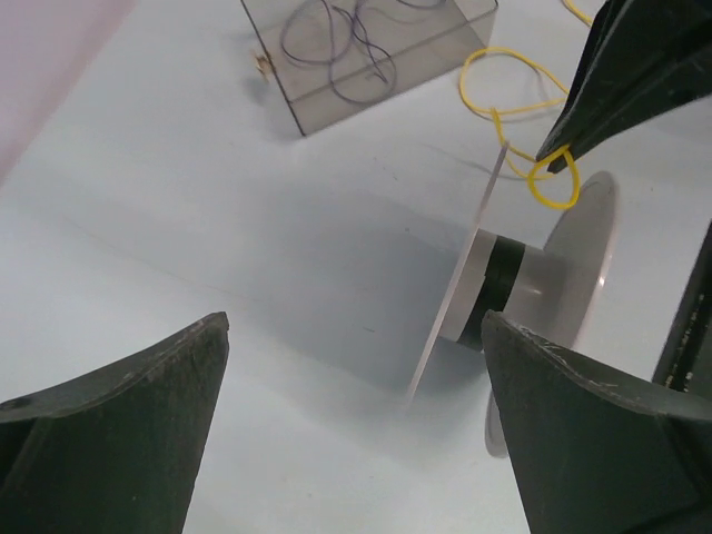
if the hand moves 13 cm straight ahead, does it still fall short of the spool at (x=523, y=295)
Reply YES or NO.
NO.
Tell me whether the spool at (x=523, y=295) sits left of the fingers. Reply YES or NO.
NO.
